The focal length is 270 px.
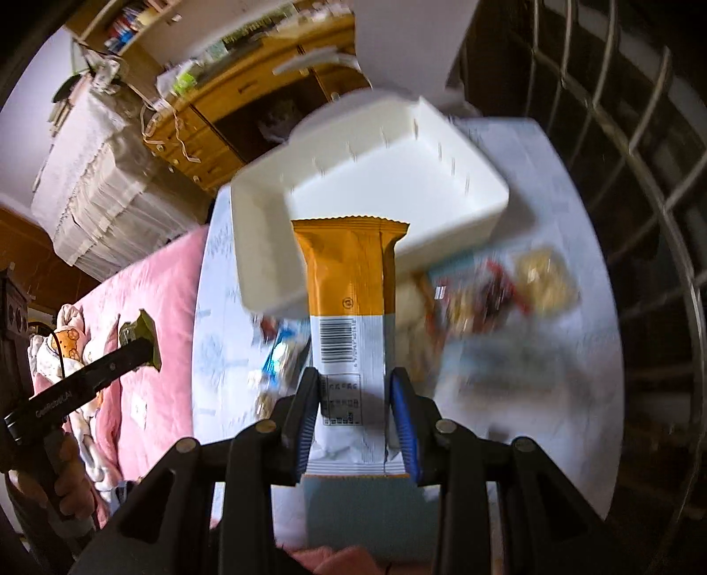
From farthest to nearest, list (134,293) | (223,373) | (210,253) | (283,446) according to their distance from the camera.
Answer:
1. (134,293)
2. (210,253)
3. (223,373)
4. (283,446)

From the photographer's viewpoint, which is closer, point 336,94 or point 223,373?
point 223,373

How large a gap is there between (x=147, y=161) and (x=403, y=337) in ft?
4.817

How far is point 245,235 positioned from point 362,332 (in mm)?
294

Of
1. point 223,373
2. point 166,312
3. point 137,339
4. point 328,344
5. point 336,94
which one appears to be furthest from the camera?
point 336,94

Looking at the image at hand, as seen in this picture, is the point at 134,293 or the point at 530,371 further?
the point at 134,293

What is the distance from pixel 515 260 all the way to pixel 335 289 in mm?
277

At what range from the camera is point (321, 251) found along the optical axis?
0.101 m

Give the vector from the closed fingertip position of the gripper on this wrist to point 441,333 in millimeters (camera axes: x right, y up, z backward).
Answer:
(92, 6, -151)

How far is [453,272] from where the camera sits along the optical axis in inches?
11.87

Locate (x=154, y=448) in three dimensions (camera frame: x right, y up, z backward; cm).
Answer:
(-59.5, -42.6, -55.4)

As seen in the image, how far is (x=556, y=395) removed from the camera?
0.759 ft

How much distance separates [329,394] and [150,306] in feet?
2.763

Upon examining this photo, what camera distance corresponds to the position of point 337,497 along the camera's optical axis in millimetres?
274

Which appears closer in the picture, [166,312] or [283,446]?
[283,446]

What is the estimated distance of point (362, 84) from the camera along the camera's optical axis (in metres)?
0.784

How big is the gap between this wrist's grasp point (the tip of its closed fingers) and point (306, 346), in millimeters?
208

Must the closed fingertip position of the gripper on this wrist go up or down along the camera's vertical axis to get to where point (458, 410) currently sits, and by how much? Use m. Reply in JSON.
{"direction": "down", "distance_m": 0.078}

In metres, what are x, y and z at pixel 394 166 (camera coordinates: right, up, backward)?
(0.059, 0.207, -0.368)

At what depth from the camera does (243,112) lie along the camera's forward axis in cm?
105.8

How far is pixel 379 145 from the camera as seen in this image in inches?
14.93

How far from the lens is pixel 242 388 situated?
0.352 meters

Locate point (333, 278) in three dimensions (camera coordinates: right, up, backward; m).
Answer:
(-0.008, 0.010, -0.099)

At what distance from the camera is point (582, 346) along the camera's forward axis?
9.17 inches

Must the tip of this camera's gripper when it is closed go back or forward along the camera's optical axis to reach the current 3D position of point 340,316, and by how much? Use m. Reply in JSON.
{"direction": "back", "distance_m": 0.031}

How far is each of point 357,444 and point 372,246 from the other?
7.8 centimetres

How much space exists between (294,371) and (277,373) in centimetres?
2.7
